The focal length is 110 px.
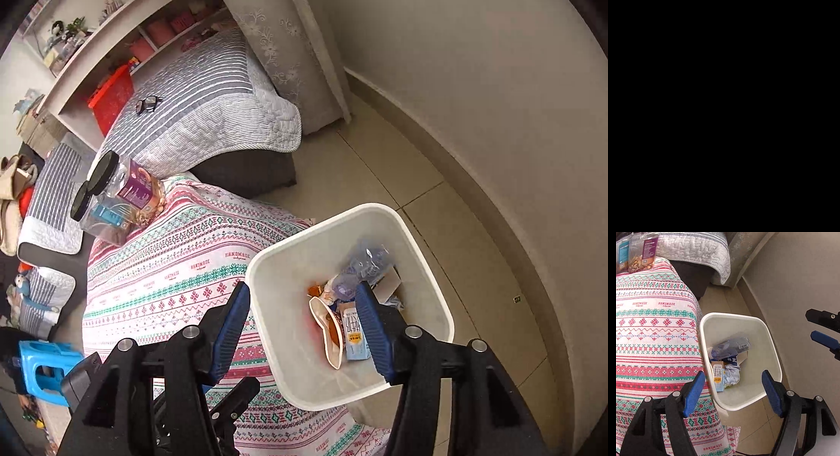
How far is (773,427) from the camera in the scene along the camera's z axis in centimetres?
50.6

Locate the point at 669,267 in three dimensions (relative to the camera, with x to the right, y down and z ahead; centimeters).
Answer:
(-18.7, -24.1, 23.0)

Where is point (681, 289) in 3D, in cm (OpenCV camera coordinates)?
(-12.4, -14.5, 23.5)

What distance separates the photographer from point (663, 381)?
6.14 inches

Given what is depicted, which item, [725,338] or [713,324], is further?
[725,338]

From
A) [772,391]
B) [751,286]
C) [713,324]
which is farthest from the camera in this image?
[751,286]

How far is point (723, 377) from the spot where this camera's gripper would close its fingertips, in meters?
0.28

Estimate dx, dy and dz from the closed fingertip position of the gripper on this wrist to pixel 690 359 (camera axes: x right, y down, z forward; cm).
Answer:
(-7.8, -0.9, 6.2)

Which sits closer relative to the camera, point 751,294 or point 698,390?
point 698,390

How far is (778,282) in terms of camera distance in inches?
20.32

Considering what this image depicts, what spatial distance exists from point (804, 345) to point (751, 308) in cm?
44.7

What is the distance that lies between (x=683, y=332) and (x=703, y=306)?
42.1 centimetres

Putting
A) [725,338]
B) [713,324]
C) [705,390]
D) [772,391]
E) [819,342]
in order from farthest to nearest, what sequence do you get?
[725,338] > [713,324] > [705,390] > [819,342] > [772,391]

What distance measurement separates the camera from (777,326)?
589 mm

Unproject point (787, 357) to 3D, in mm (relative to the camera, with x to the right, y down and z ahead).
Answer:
(354, 82, 561)

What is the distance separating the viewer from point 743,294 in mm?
769

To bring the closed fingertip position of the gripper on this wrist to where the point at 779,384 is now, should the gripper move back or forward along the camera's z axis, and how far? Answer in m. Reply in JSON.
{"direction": "back", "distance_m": 0.048}

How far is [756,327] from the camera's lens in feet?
1.12

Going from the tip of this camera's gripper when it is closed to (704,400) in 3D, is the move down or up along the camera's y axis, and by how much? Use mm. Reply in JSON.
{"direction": "down", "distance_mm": 69}

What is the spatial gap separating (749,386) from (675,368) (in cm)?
27.4

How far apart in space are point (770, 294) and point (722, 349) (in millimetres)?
479

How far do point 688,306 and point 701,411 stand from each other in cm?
22.6

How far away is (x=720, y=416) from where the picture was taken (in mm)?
404

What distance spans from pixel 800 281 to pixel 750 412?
2.504 feet

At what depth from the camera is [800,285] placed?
0.41 m

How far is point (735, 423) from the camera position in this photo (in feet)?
1.37

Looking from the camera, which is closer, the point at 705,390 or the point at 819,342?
the point at 819,342
